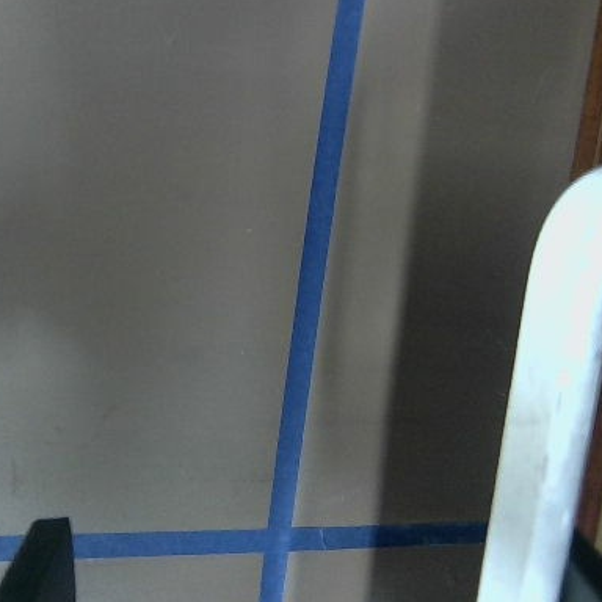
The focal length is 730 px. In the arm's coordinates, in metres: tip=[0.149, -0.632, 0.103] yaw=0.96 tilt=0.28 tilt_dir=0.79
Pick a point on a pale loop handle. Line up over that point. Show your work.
Pale loop handle: pixel (566, 361)
Going straight down, the gripper lands at: (187, 382)
Gap right in the picture ≈ 0.043 m
Gap up in the picture ≈ 0.043 m
Picture right, in the arm's axes = (cos(yaw), sin(yaw)) = (cos(0.96), sin(0.96)) = (0.574, 0.819)
Picture up, in the arm's axes = (-sin(yaw), cos(yaw)) = (-0.819, 0.574)
Move = gap right × picture right + gap up × picture up = 0.043 × (0.574, 0.819) + 0.043 × (-0.819, 0.574) = (-0.011, 0.060) m
New position = tip + move = (0.149, -0.632) + (-0.011, 0.060) = (0.138, -0.572) m
Distance to move = √((-0.011)² + 0.060²) = 0.061 m
Already lined up (within 0.02 m)? 0.061 ≥ 0.02, so no
